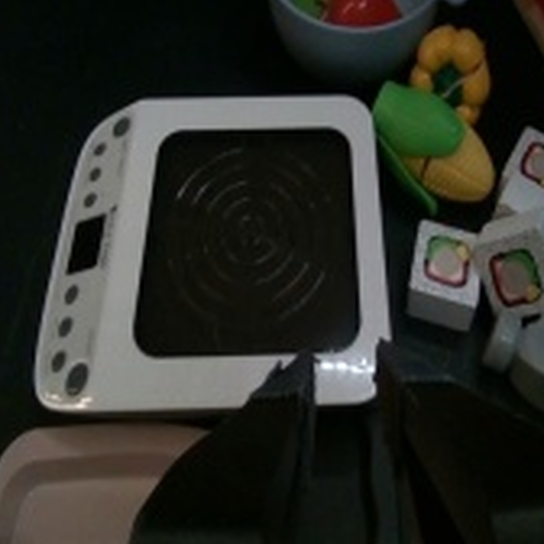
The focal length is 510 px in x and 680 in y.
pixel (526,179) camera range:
282 mm
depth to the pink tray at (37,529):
245 mm
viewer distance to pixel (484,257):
255 mm
